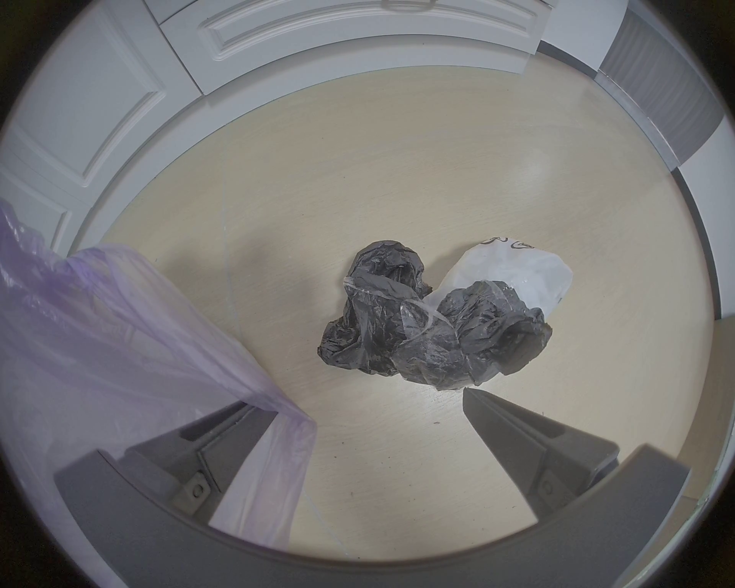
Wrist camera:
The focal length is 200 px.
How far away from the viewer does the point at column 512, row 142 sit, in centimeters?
21.6 cm
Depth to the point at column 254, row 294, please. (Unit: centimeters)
19.7 cm
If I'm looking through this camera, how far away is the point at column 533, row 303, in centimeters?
9.8 cm
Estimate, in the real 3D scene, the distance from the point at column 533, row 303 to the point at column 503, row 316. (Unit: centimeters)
3.6 cm
